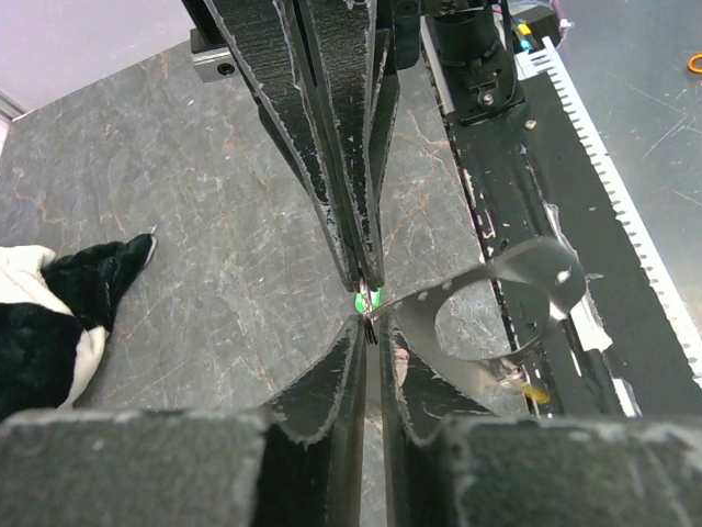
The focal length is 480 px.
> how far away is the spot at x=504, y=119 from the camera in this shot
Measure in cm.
47.3 centimeters
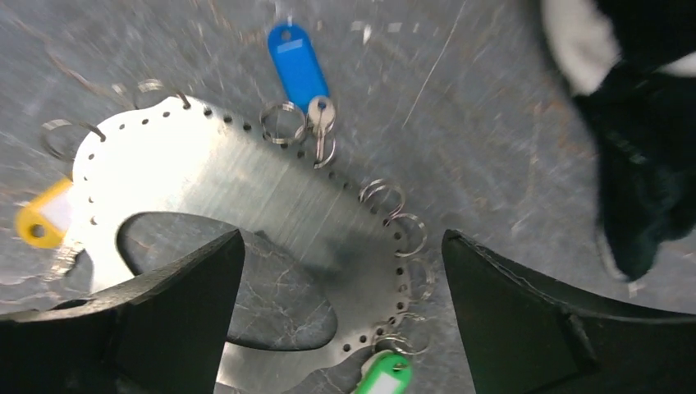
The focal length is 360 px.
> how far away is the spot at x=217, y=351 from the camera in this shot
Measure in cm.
11.9 centimeters
